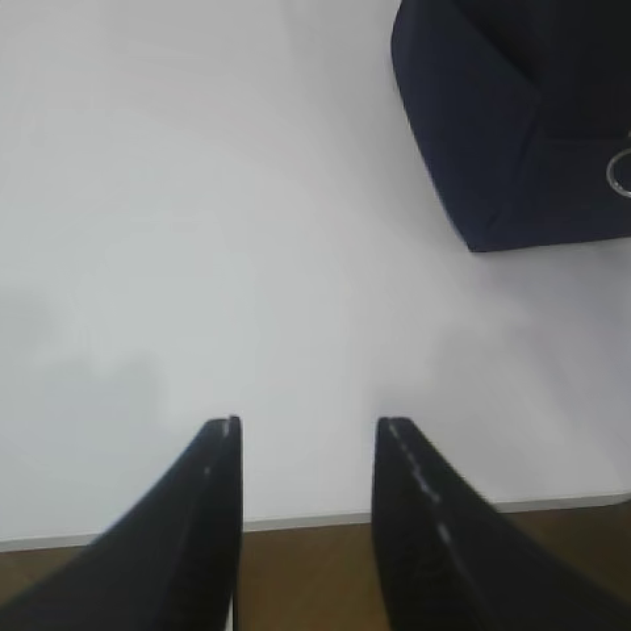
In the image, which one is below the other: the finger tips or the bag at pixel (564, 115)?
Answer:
the finger tips
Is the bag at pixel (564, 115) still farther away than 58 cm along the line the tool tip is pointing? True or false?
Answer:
false
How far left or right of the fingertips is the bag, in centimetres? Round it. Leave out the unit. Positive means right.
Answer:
13
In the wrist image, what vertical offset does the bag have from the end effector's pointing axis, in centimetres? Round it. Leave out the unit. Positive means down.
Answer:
-4
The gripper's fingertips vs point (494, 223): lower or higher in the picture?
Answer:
lower
